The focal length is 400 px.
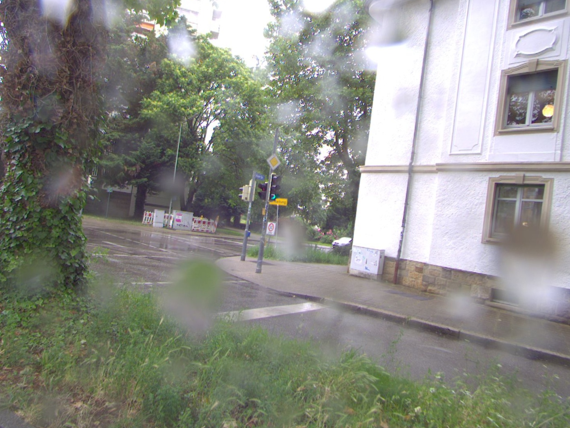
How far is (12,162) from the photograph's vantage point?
36.6 m

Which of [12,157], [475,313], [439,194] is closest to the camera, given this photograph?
[475,313]

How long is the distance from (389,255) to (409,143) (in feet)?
12.3

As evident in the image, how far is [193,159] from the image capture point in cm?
3491

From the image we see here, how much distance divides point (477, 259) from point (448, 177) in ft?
8.32

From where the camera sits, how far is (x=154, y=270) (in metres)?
10.3

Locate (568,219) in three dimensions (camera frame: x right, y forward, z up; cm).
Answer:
(708, 1048, -13)

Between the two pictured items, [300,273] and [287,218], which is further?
[287,218]

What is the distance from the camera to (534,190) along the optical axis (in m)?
11.5

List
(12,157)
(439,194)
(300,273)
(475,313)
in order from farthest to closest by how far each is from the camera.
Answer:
1. (12,157)
2. (300,273)
3. (439,194)
4. (475,313)

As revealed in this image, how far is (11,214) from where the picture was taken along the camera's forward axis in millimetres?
25791

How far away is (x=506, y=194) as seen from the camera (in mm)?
12029

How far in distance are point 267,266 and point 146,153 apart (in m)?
20.5

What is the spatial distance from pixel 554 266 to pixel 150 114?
94.6ft

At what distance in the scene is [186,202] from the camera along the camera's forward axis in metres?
47.8

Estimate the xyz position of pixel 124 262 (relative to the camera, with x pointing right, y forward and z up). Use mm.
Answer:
(-4395, 10761, -1283)

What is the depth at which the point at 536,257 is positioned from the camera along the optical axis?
10.8 metres

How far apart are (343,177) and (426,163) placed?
38.0 ft

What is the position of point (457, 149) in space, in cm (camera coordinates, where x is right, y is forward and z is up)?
(523, 1254, 187)

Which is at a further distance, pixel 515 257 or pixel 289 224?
pixel 289 224

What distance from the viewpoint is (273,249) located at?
60.4ft

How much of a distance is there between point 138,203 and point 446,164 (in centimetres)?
3219

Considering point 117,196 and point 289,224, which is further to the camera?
point 289,224
